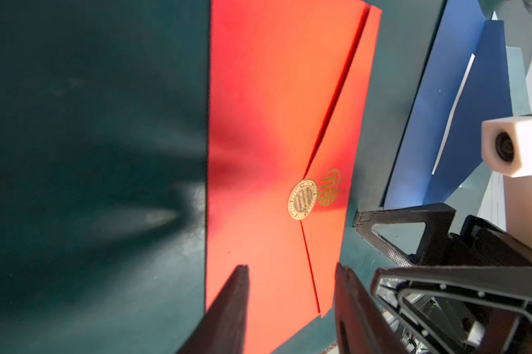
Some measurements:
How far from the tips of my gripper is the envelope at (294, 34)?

10.4 cm

